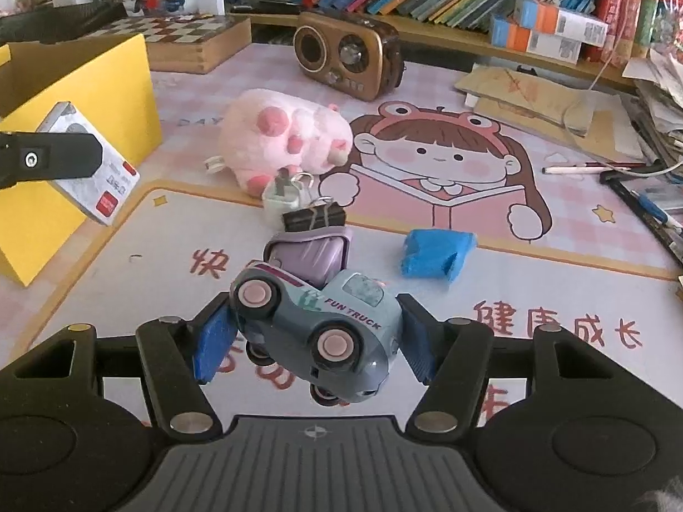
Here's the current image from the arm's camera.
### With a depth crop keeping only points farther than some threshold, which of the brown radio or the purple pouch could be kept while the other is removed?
the brown radio

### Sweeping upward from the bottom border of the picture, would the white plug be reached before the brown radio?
yes

